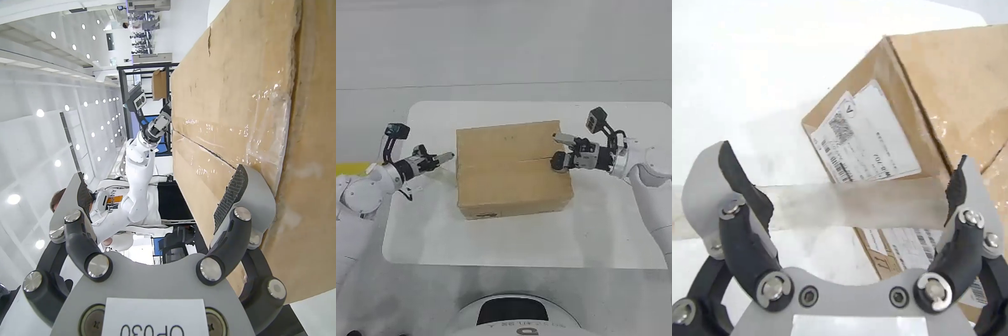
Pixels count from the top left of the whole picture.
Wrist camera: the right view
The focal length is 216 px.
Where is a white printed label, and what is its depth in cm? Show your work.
Location: (866, 143)
Opposite edges: (839, 100), (879, 180)
Size in pixels = sqrt((879 - 839)**2 + (180 - 100)**2) = 89 px
Physical size ~ 8.2 cm
Distance from the camera = focal length * physical size / size in pixels = 216 * 8.2 / 89 = 19.9 cm
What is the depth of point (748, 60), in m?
0.25
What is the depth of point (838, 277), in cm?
24.5
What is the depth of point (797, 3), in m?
0.31
